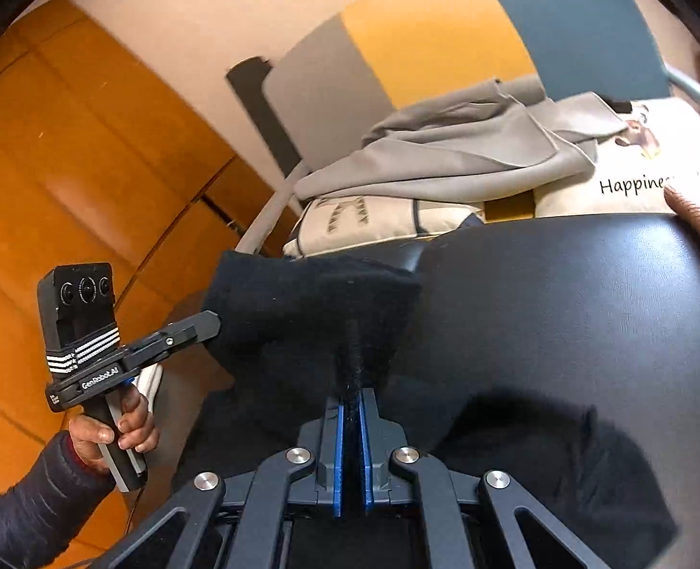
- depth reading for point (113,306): 210 mm
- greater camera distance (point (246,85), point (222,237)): point (222,237)
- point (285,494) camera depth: 55 mm
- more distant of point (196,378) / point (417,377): point (196,378)
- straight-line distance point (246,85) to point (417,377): 1133 mm
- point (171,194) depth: 1062 mm
